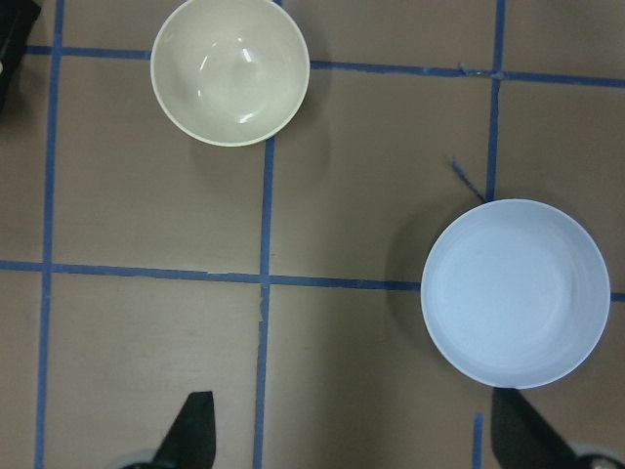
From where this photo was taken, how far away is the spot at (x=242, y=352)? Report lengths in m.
0.515 m.
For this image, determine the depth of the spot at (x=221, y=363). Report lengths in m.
0.518 m.
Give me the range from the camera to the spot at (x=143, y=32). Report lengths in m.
0.519 m.
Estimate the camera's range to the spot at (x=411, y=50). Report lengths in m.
0.498 m.
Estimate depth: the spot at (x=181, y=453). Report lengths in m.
0.113 m.
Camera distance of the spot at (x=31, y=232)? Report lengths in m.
0.525 m.
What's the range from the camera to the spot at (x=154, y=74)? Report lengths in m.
0.450 m.
